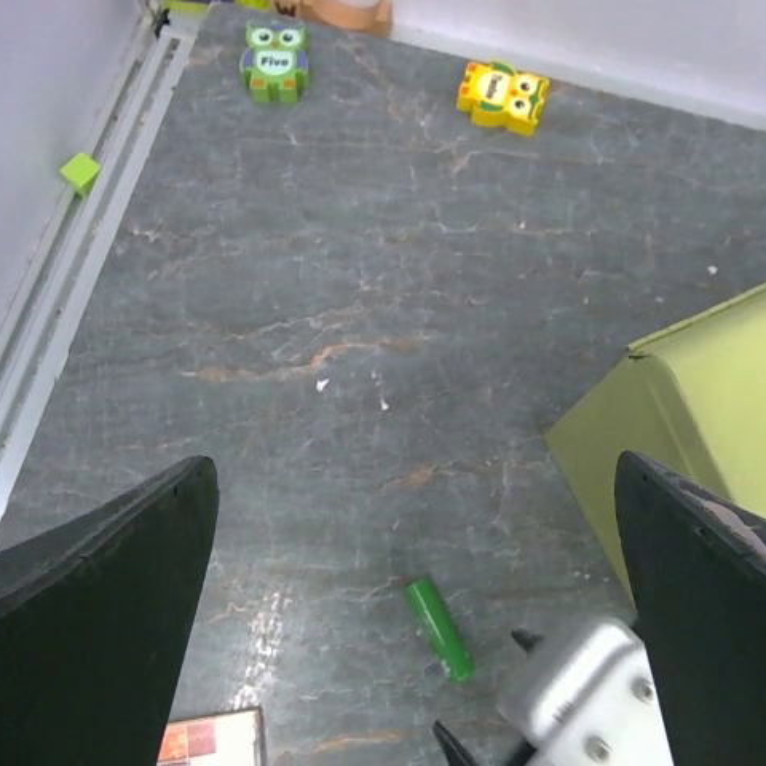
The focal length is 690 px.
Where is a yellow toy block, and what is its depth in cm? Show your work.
Pixel: (503, 94)
Opposite edges: (462, 85), (543, 109)
Apparent span = √((543 - 462)² + (109 - 85)²) = 84 px
True span ≈ 7.0 cm
Depth = focal length × true span / apparent span = 690 × 7.0 / 84 = 57.5 cm
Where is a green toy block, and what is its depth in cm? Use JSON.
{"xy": [80, 171], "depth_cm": 56.1}
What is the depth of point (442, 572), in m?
0.469
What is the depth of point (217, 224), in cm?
53.4
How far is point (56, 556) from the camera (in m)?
0.090
